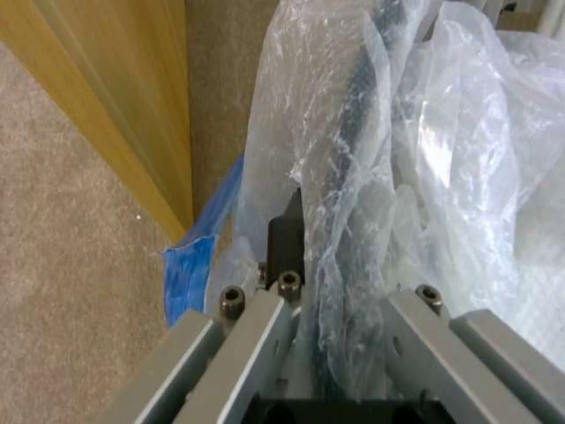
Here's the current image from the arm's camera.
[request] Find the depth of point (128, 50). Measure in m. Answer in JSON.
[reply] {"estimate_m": 0.232}
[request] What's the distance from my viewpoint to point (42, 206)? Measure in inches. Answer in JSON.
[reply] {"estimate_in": 17.9}
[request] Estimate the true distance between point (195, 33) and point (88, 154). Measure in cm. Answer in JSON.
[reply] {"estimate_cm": 27.8}
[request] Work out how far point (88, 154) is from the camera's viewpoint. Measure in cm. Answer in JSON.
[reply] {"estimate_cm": 48.6}
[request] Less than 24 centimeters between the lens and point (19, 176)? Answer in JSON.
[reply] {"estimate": false}
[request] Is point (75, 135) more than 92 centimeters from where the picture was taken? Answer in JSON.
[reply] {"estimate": false}
